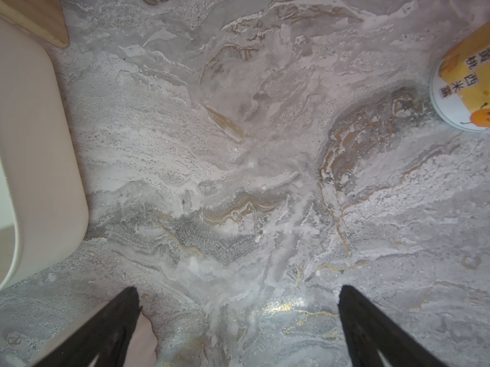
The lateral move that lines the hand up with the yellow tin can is 16.5 centimeters right.
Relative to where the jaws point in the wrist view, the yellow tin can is 8.3 centimeters up.
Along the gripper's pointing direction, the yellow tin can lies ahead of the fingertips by 9.3 centimeters.
